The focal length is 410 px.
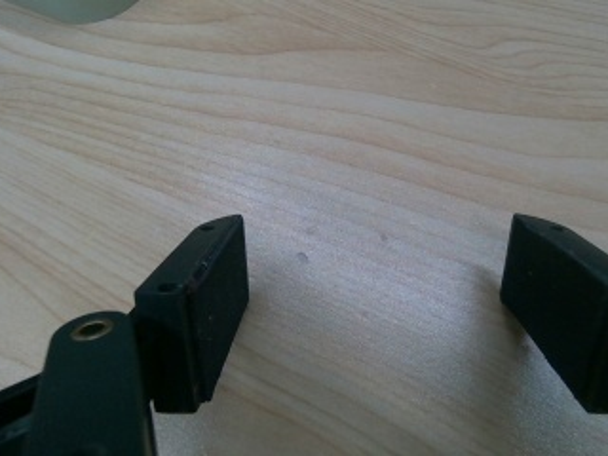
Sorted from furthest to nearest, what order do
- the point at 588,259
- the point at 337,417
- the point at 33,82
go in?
the point at 33,82 > the point at 337,417 > the point at 588,259

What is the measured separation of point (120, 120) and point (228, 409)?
10.0cm

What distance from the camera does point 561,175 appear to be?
0.379ft

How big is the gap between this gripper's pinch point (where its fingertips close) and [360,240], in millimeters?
5

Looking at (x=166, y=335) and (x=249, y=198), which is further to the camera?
(x=249, y=198)

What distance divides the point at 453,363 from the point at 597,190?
0.068 m

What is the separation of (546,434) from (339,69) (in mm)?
124

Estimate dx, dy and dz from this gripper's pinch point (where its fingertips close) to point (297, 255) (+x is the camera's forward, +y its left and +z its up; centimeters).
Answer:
(0.1, 2.1, -0.1)

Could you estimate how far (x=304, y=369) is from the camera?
9.7 centimetres

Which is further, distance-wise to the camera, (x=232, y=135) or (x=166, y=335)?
(x=232, y=135)

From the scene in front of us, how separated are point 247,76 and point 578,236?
116mm

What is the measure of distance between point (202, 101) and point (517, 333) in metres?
0.119

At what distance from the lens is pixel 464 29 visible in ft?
0.492

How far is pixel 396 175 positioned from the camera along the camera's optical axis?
0.397ft

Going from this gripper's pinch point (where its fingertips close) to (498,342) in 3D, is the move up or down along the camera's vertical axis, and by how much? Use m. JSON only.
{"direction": "down", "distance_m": 0.021}

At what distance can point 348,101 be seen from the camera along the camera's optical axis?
0.450 ft

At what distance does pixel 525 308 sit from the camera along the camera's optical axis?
8.0 centimetres

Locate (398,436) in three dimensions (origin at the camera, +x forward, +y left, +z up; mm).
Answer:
(88, -21, -45)

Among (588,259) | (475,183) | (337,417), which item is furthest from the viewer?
(475,183)

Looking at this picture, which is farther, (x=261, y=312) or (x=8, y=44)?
(x=8, y=44)

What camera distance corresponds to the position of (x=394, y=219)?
11.4 cm

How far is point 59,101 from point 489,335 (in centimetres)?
15.5

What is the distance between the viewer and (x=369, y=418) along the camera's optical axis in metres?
0.091

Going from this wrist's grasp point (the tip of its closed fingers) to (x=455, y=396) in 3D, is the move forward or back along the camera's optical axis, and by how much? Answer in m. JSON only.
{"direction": "back", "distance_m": 0.020}

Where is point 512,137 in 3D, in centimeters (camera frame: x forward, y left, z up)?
(12.4, -6.5, 2.8)

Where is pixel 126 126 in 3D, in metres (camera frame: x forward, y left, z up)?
(0.140, 0.058, 0.033)

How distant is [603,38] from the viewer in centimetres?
14.2
